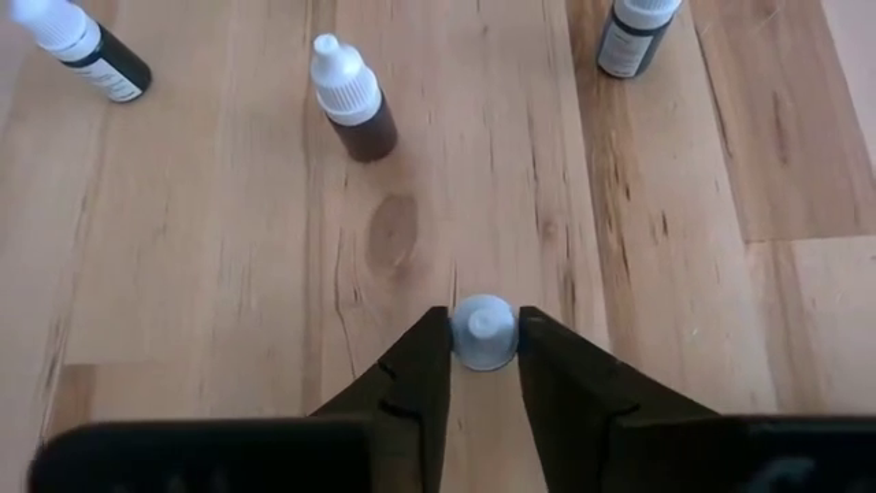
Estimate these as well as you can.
- Which of the two, the small white-capped bottle at column 351, row 97 or the tiny white-capped bottle at column 74, row 39, is further from the camera?
- The tiny white-capped bottle is further away.
- will need to grip the small white-capped bottle at column 351, row 97, how wide is it
(in centimeters)
- Approximately 1.7 centimeters.
- Find the distance between the small white-capped bottle at column 351, row 97 and the tiny white-capped bottle at column 74, row 39. (in centimeters)
- Approximately 10.0 centimeters.
